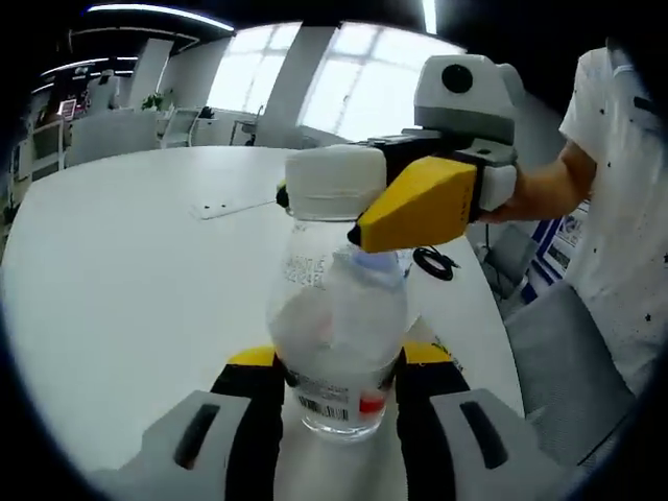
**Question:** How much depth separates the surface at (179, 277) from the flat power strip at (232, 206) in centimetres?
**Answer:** 18.2 cm

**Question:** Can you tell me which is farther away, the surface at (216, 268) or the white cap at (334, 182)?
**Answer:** the surface at (216, 268)

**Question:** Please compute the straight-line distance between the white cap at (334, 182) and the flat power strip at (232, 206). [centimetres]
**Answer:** 38.0 cm

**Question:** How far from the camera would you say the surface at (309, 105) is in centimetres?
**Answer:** 250.3 cm

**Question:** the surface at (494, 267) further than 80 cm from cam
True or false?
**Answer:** true

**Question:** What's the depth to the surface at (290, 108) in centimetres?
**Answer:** 254.2 cm

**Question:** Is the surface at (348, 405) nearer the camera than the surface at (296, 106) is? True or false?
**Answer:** true

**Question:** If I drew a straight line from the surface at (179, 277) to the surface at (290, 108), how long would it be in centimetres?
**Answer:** 310.9 cm

